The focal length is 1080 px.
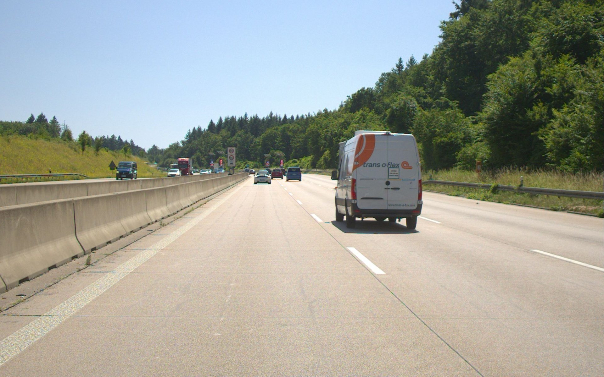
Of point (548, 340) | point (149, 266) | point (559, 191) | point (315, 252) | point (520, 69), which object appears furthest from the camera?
point (520, 69)

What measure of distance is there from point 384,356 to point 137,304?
4457mm

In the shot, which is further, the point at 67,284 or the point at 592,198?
the point at 592,198

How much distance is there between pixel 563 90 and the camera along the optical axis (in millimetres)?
73083

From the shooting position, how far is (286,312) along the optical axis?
1213cm

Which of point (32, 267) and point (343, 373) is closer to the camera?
point (343, 373)

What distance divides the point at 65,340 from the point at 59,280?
558 cm

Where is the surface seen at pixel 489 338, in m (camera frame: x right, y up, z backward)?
(1.85, -1.50, -10.55)

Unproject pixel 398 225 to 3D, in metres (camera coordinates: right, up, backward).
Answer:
(2.65, -1.09, -28.99)

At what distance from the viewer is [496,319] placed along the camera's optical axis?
39.3 feet

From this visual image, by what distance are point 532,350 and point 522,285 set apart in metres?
6.03

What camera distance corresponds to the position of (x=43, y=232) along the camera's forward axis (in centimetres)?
1593

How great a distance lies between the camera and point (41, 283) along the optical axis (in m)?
15.1

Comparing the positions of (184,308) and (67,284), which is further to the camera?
(67,284)

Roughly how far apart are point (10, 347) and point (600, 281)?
31.8 feet

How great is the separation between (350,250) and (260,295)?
8.17 m

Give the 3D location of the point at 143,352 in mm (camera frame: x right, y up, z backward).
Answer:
(-1389, -1477, -9555)

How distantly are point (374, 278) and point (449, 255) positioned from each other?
16.3 ft

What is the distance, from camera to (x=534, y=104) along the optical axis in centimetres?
7448

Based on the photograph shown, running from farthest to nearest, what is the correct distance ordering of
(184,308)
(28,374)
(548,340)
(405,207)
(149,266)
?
(405,207)
(149,266)
(184,308)
(548,340)
(28,374)

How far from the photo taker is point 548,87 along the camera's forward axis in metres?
74.1

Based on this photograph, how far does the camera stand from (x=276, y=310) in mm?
12487

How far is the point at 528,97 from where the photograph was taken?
244 feet
